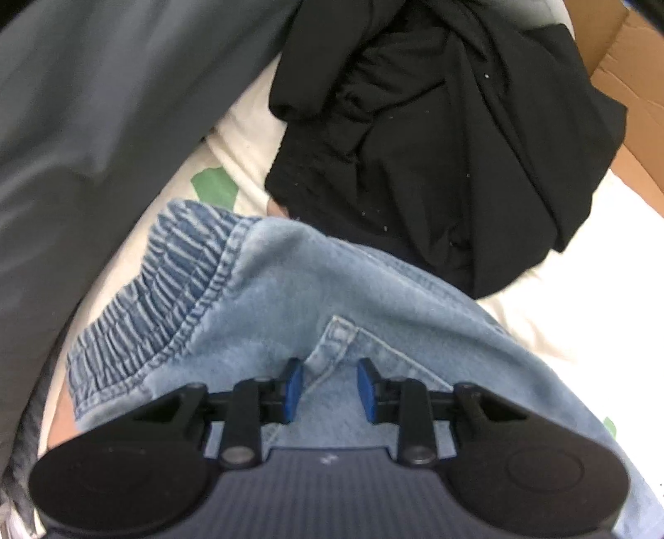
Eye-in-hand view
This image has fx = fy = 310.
[request] How far does the camera sit from the point at 323,50? A rough figure will do.
[reply] Around 13 cm.
[request] Given 5 cm, is the point at 274,405 nearer the camera than that?
[reply] No.
[request] Which has the larger depth value, the point at 128,260 or the point at 504,69?
[reply] The point at 128,260.
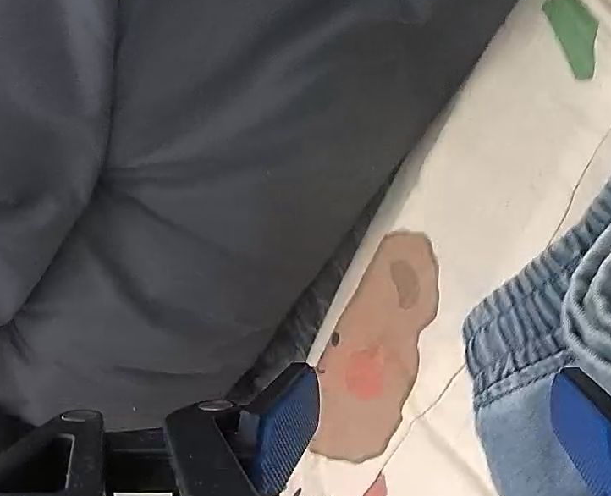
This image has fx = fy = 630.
[request] How far does the camera sit from the point at 315,49? A rough figure will do.
[reply] Around 31 cm.
[request] Given 25 cm, is the point at 0,198 nearer the camera than that?
[reply] No.
[request] Which has the larger depth value, the point at 500,348 or the point at 484,214?
[reply] The point at 484,214.
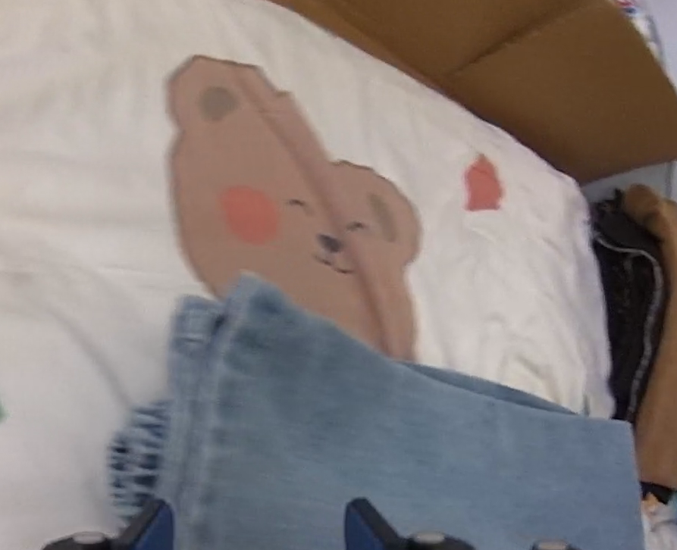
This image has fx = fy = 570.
[request] How far does the camera sit from the point at 541,384? A rough figure will do.
[reply] Around 44 cm.
[request] Given 15 cm, is the point at 342,161 nearer the camera than that?
[reply] No.
[request] Which has the larger depth value, the point at 487,439 or the point at 430,29?
[reply] The point at 430,29.
